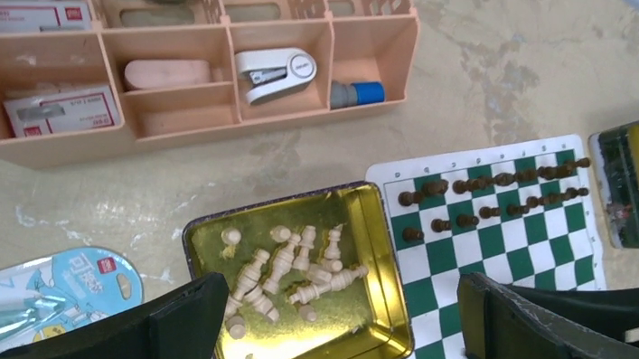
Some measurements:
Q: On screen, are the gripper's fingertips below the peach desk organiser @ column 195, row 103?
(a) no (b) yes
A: b
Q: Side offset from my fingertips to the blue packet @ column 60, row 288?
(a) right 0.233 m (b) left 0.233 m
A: b
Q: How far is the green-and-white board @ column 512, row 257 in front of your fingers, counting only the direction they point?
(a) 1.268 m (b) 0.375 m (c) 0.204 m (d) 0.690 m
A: c
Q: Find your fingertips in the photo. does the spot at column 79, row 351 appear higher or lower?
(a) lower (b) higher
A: a
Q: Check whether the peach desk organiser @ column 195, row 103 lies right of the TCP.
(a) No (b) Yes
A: a
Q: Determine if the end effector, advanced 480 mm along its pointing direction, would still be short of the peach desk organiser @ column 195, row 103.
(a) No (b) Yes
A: a
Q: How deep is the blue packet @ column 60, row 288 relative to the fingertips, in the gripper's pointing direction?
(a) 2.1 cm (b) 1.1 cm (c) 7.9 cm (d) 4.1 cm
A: c
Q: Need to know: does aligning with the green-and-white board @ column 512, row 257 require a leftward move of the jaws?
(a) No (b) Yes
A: a
